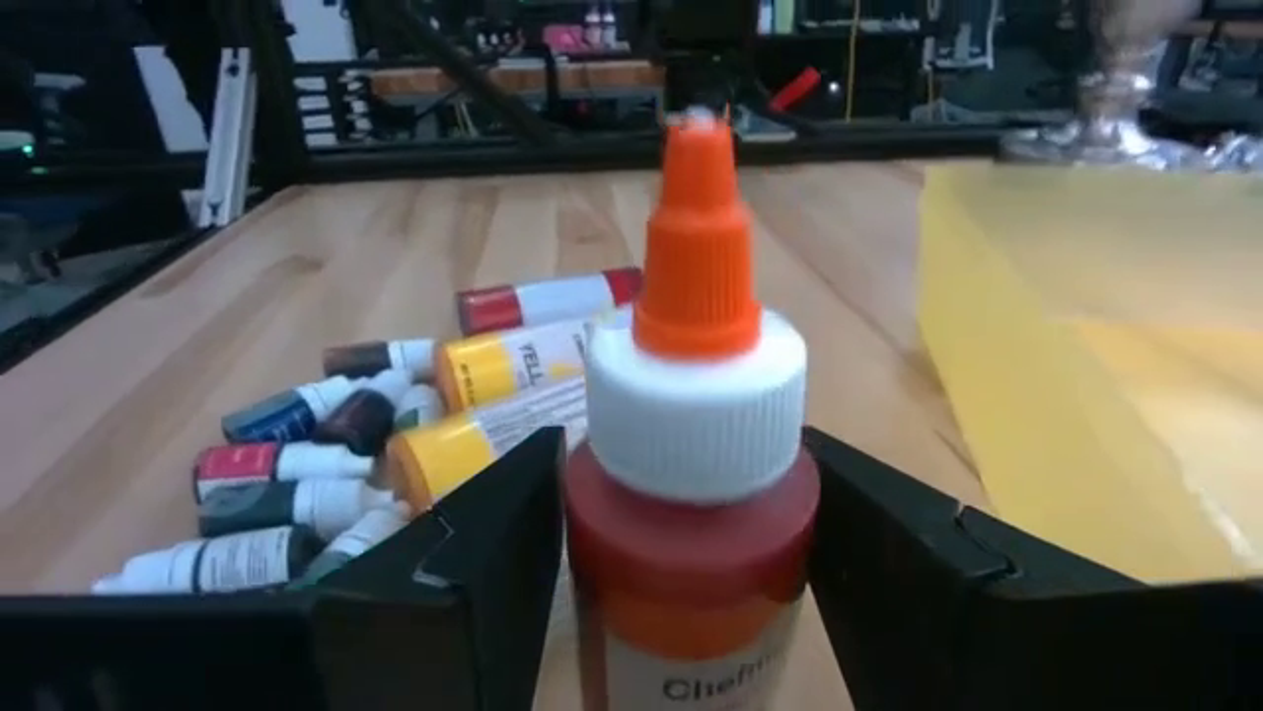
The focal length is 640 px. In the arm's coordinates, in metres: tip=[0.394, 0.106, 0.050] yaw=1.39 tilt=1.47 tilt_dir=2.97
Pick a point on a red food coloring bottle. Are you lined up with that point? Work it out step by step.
Red food coloring bottle: at (689, 455)
Where the gripper would land if it went straight down: (695, 690)
Gap right in the picture ~ -0.002 m
Gap up in the picture ~ -0.029 m (as if seen from straight overhead; perspective puts the point's pixel above the landing spot)
Picture right, in the arm's axes = (cos(yaw), sin(yaw)) = (cos(1.39), sin(1.39)) = (0.180, 0.984)
Picture up, in the arm's axes = (-sin(yaw), cos(yaw)) = (-0.984, 0.180)
Move = gap right * picture right + gap up * picture up = -0.002 * (0.180, 0.984) + (-0.029) * (-0.984, 0.180) = (0.028, -0.007) m
New position = tip + move = (0.394, 0.106) + (0.028, -0.007) = (0.422, 0.099) m
Length of the move = sqrt(0.028**2 + (-0.007)**2) = 0.029 m
Lined up (within 0.02 m)? 0.029 >= 0.02, so no
